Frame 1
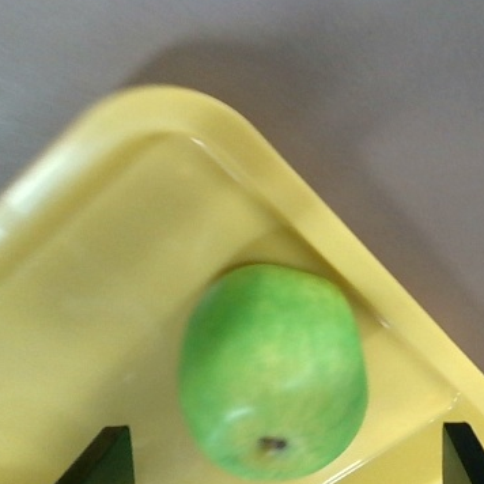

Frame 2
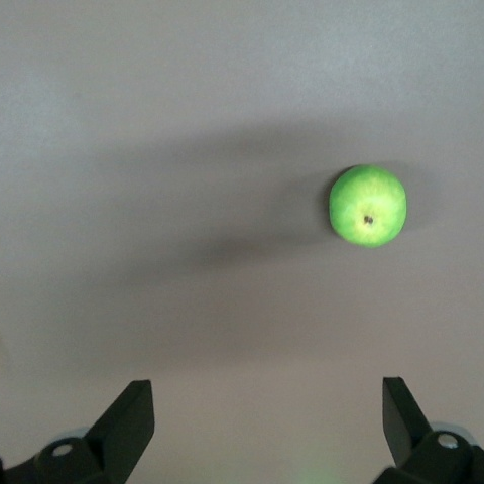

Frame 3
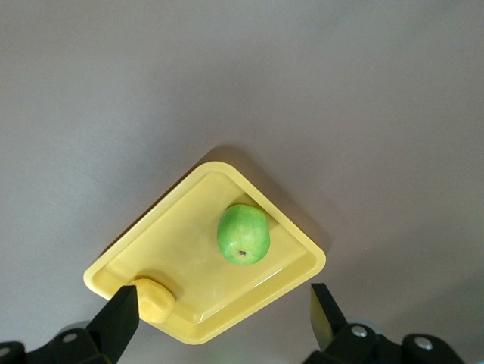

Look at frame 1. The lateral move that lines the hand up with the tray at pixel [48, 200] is 8.4cm to the left.
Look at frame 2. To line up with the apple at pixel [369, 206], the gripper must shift right.
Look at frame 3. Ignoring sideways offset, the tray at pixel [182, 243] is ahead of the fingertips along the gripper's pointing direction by 30.4cm.
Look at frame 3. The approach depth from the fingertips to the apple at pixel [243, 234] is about 22.1cm.
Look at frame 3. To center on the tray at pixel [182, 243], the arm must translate left.
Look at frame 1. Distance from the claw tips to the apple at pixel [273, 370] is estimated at 2.8cm.
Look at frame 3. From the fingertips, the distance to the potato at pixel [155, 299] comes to 38.3cm.
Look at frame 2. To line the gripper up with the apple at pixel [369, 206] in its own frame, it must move 7.1cm up.
